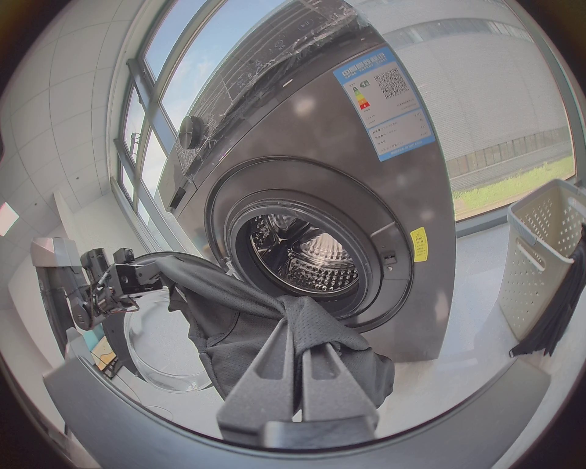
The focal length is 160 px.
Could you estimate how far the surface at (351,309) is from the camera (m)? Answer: 0.312
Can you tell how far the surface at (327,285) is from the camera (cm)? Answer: 46.4
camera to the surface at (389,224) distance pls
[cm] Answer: 19.0
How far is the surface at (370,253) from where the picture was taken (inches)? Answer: 9.0
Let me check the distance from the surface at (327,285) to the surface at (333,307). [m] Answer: 0.097
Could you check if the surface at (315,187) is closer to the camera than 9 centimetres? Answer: no
